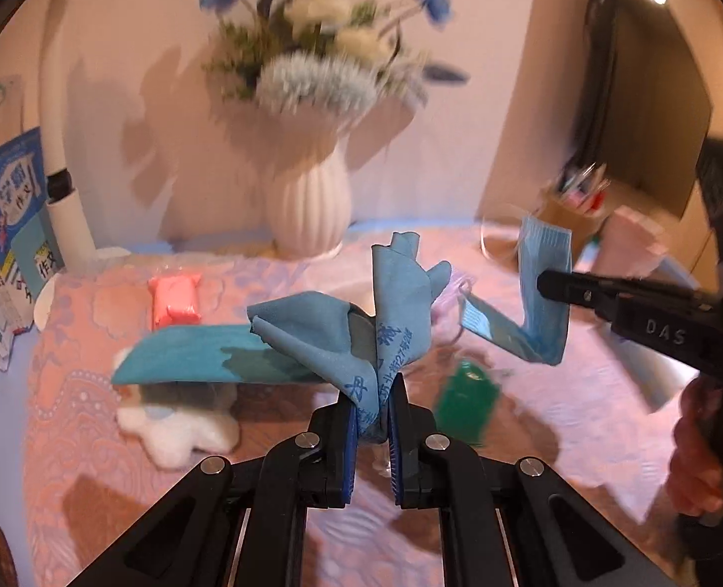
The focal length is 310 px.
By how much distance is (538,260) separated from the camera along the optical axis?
17.0cm

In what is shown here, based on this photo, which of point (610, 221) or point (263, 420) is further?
point (610, 221)

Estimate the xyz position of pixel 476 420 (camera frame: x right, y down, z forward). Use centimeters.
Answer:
(8.0, 8.8, 19.1)

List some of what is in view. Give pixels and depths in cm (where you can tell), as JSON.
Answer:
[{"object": "green packet", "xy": [467, 401]}, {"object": "blue printed cloth", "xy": [390, 319], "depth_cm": 12.0}, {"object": "white lamp post", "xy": [63, 169]}, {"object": "coral packet", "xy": [175, 301], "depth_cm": 22.4}, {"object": "teal cloth", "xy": [185, 359]}]

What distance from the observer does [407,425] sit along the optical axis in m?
0.085

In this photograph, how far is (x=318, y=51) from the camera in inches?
8.07

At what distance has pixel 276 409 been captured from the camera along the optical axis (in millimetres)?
194

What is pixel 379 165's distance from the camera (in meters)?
0.397

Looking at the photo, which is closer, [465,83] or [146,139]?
[146,139]

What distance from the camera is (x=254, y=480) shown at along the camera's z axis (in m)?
0.062

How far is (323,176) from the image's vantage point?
28.1 centimetres

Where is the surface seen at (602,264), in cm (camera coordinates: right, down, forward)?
(28.9, -3.7, 28.5)

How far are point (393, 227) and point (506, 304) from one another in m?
0.197

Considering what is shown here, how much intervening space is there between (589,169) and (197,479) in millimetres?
484

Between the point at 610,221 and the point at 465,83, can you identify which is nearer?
the point at 610,221

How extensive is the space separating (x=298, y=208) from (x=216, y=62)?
0.646 ft

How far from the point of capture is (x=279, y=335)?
12.2 centimetres

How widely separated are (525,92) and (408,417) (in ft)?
1.701
